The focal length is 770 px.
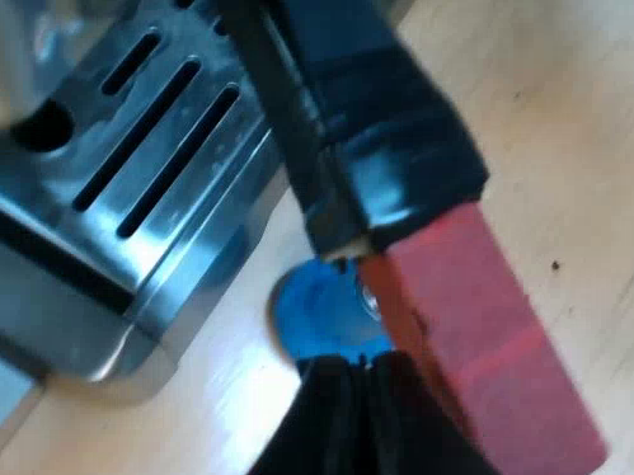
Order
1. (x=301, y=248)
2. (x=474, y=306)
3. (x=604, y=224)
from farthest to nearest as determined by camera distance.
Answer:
(x=604, y=224) → (x=301, y=248) → (x=474, y=306)

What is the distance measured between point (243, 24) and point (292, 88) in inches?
0.71

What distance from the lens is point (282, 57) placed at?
0.419 ft

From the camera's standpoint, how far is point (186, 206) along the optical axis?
25.2 cm

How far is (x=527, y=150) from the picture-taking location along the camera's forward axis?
1.179 ft

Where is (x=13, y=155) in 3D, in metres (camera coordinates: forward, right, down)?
(0.241, -0.092, -0.025)

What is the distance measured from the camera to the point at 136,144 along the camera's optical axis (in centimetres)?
25.2

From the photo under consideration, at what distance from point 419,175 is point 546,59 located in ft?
0.92

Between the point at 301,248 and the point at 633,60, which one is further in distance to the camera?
the point at 633,60

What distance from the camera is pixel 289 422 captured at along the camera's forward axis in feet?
0.30

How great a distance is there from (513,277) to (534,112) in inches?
10.21

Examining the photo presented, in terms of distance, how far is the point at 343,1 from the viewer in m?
0.13

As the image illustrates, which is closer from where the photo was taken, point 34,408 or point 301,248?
point 34,408

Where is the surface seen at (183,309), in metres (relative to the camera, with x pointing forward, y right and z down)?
(0.249, -0.043, 0.023)

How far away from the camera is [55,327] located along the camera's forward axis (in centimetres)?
23.6

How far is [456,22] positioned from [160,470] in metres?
0.24

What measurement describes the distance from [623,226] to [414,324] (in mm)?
275

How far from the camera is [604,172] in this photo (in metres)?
0.37

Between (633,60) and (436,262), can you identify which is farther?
(633,60)

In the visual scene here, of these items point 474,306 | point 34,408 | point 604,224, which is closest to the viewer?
point 474,306

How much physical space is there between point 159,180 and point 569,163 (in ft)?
0.67

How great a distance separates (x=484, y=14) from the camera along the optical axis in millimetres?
372

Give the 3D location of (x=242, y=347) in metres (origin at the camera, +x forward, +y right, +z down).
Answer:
(0.302, -0.029, 0.043)
